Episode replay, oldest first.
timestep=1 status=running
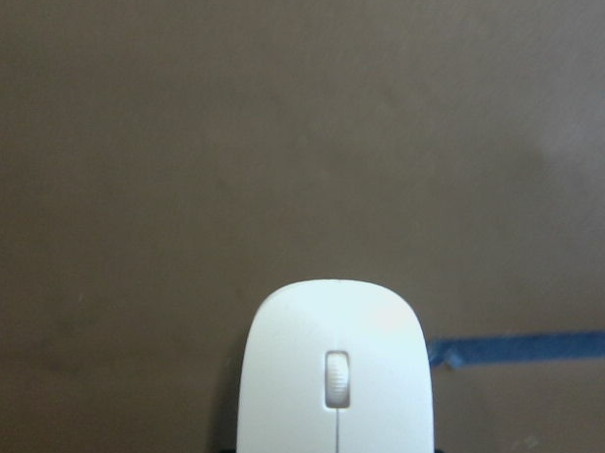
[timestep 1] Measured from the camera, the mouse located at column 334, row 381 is one hundred twenty-three millimetres away.
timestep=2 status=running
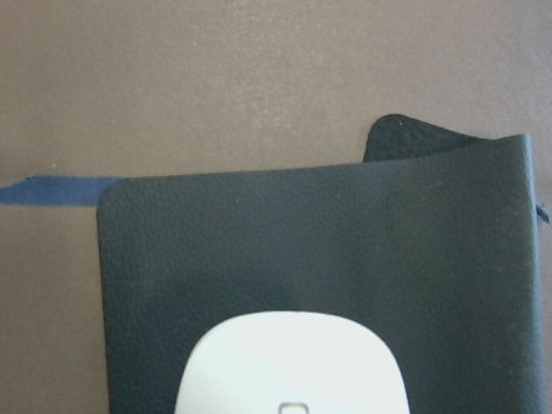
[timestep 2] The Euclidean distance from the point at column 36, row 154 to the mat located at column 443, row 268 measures one hundred thirty-six millimetres.
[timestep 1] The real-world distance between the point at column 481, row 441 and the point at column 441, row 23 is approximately one hundred fifty-one millimetres.
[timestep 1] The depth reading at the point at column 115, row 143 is one hundred sixty-one millimetres.
